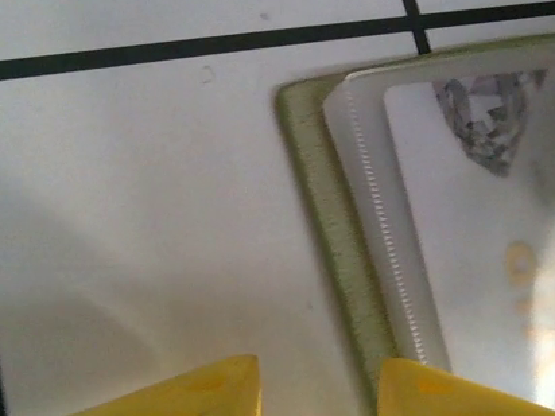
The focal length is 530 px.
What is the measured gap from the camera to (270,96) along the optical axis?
0.366 ft

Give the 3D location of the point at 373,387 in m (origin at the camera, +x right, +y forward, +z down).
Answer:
(0.019, 0.105, 0.035)

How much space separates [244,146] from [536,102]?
67 millimetres

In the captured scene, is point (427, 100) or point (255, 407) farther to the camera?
point (427, 100)

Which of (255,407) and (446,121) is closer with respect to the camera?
(255,407)

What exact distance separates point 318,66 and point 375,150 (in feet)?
0.077

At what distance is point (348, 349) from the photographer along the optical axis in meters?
0.106

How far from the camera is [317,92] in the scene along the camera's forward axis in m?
0.114

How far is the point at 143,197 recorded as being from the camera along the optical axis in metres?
0.102

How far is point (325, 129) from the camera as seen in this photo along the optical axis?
11.3cm

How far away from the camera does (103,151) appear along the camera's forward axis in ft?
0.334

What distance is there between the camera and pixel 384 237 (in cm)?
10.3

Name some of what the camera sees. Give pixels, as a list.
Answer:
- clear sleeve (399,220)

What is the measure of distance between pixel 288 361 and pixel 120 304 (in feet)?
0.108

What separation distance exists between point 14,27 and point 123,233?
0.145ft

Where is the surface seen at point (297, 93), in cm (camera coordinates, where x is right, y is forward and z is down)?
(0.4, 11.2, -2.4)

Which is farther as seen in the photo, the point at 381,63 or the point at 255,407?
the point at 381,63

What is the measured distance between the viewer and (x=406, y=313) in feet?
0.335
